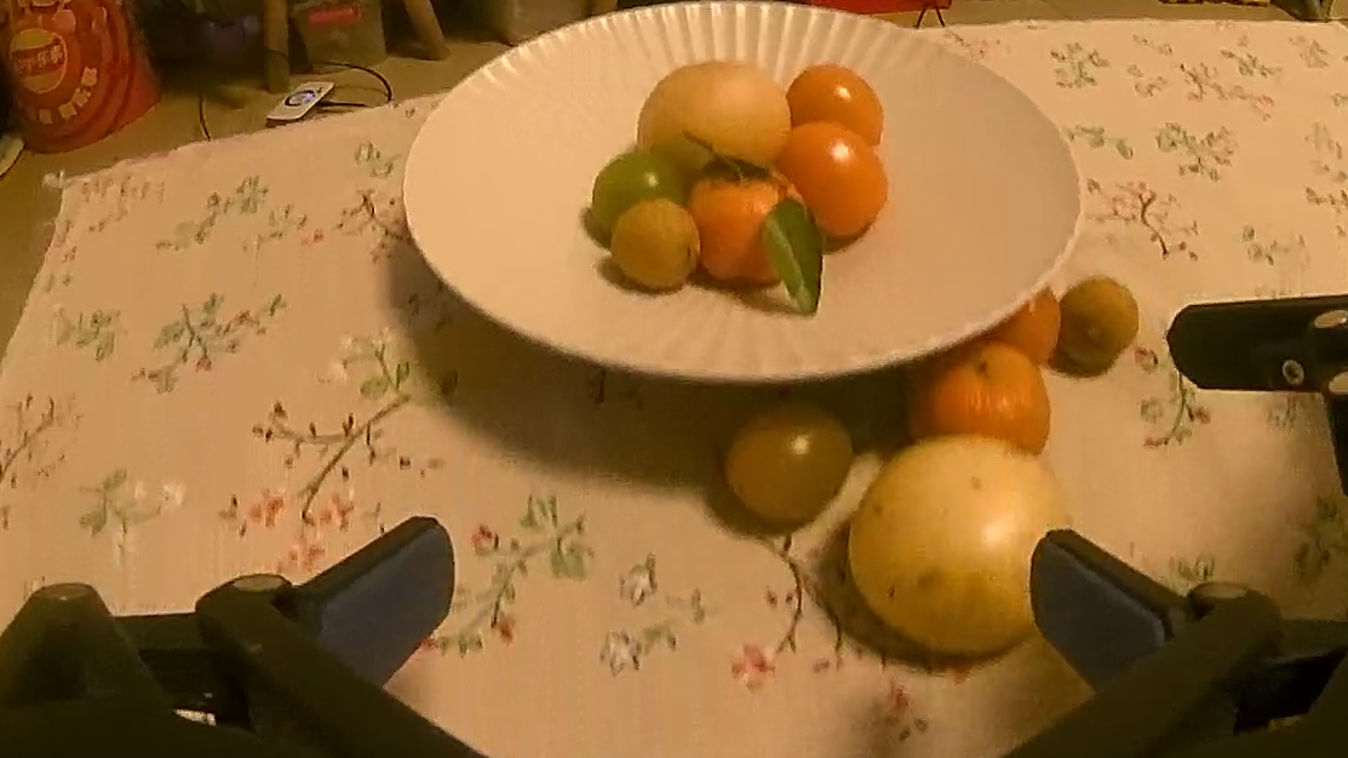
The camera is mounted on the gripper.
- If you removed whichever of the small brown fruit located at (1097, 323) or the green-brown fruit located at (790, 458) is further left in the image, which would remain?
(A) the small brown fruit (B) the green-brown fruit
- A
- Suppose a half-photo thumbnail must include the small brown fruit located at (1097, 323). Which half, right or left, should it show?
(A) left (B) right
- B
